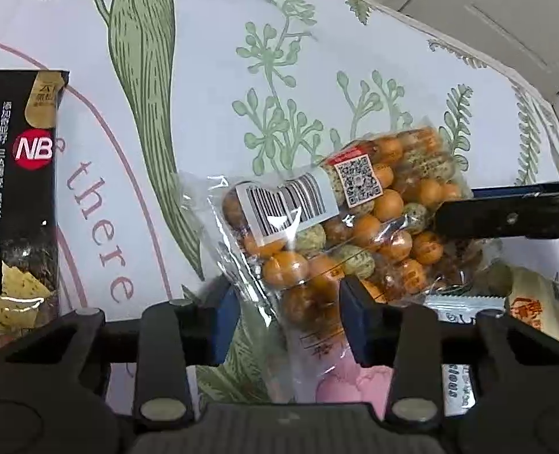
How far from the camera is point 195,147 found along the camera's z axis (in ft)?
0.612

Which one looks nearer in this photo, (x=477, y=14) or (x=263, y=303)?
(x=263, y=303)

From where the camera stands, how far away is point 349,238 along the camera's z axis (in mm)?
189

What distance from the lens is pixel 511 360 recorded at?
7.3 centimetres

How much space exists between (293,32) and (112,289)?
0.199m

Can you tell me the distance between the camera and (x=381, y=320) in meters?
0.107

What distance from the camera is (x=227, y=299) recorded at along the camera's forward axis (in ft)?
0.419

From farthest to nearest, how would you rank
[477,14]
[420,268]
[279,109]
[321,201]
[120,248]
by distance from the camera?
[477,14]
[279,109]
[420,268]
[321,201]
[120,248]

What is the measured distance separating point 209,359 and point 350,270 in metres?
0.092

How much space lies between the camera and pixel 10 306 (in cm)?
12.0

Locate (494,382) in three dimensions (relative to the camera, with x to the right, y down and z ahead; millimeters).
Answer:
(40, 30, 70)

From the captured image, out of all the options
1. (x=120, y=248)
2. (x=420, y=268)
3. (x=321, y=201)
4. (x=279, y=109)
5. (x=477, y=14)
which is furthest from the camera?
(x=477, y=14)

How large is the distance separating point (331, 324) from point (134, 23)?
0.586ft

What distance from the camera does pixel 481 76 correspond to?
0.372 metres

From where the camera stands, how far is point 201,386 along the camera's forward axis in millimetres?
149

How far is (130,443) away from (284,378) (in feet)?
0.373

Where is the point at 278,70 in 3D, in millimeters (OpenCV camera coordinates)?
(0, -89, 236)

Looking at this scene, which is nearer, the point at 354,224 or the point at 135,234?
the point at 135,234

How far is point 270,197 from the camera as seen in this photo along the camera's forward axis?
6.87 inches

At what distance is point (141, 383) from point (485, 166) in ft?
0.981

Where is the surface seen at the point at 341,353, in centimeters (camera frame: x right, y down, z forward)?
(2.7, 5.6, 18.2)

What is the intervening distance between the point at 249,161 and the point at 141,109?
0.056m

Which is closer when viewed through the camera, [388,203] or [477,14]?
[388,203]
